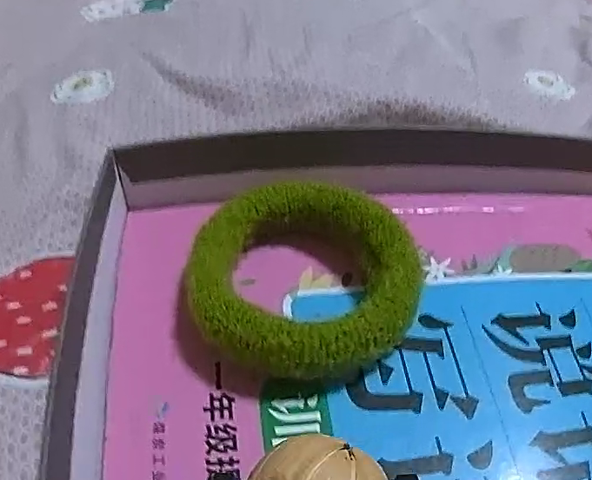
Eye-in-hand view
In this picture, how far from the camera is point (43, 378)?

6.1 inches.

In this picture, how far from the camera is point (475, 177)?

8.7 inches.

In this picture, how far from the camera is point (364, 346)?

5.8 inches.

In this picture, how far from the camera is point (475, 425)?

5.7 inches.

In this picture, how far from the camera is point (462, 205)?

8.5 inches.

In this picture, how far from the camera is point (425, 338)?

6.6 inches.

